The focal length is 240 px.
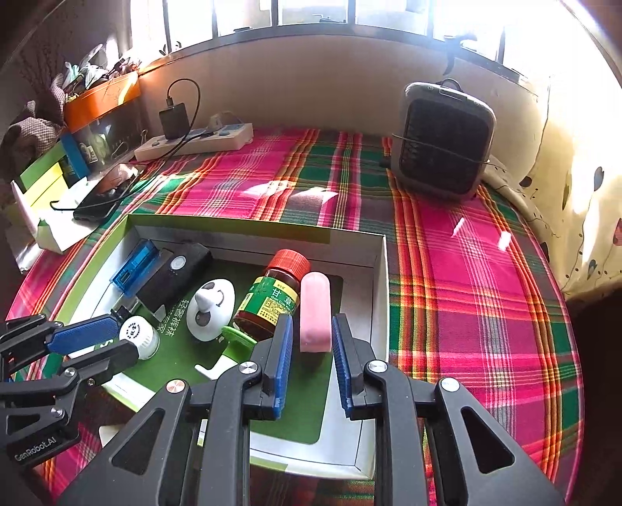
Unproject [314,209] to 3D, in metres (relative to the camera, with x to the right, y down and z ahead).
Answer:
(0.005, -0.052, 0.237)

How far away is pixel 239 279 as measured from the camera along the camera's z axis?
0.18 m

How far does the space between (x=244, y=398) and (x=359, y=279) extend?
13.0cm

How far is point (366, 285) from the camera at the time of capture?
0.17 m

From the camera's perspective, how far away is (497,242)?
8.32 inches

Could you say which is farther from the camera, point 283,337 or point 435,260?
point 435,260

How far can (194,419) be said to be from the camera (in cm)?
6.2

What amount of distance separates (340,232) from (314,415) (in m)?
0.12

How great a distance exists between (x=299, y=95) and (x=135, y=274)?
1.347ft

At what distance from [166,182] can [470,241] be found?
1.312ft

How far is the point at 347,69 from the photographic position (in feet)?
1.05

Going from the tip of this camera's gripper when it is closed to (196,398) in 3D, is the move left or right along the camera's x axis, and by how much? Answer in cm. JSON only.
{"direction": "left", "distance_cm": 4.0}

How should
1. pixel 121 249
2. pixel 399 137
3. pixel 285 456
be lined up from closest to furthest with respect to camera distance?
pixel 285 456
pixel 121 249
pixel 399 137

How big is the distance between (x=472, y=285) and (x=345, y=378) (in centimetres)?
16.5

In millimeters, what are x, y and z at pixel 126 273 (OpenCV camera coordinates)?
(-155, 10, 161)

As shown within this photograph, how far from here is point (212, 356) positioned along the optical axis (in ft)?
0.46

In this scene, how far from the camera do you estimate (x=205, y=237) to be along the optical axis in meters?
0.19

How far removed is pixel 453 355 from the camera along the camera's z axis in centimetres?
13.7

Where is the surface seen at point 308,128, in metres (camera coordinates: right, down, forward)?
(-0.002, -0.255, 0.411)

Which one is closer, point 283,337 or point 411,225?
point 283,337

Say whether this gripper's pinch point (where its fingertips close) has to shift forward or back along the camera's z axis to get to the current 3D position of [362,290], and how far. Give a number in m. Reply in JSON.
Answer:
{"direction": "forward", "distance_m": 0.042}

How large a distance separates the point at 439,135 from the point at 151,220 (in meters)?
0.31

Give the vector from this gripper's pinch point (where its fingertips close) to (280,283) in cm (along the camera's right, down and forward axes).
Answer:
(-1.8, -2.3, 1.0)

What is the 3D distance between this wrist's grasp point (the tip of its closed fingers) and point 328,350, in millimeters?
18

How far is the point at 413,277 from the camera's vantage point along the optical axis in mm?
181

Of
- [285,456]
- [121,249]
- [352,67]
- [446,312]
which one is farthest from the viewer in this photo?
[352,67]
